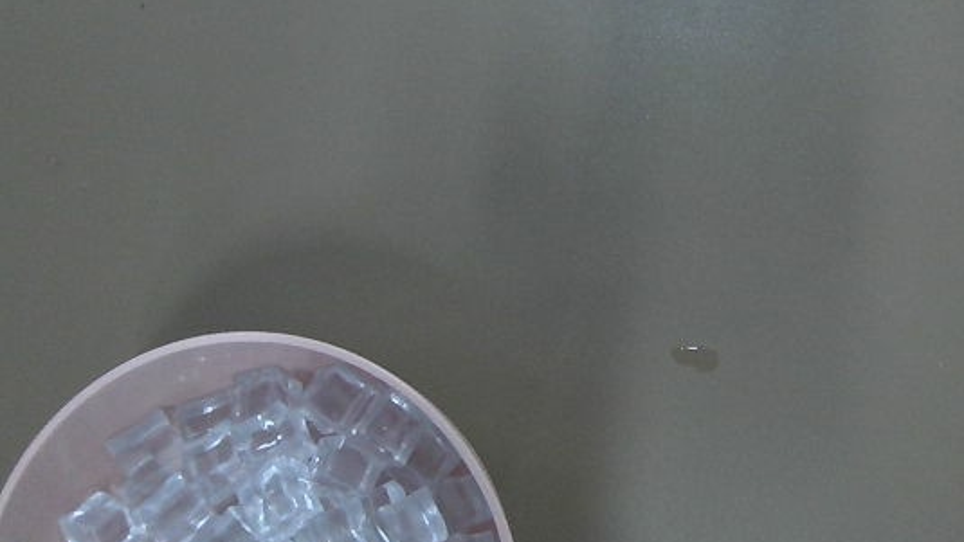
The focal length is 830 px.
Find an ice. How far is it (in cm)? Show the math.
Pixel: (150, 440)
Edge pixels: (120, 467), (175, 433)
Size in the image = √((175 - 120)² + (467 - 433)²) = 65 px
Actual size ≈ 2.5 cm
Distance from the camera = focal length · actual size / size in the image = 830 · 2.5 / 65 = 31.9 cm
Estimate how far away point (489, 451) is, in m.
0.391
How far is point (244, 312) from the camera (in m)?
0.404
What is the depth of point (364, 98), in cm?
41.0
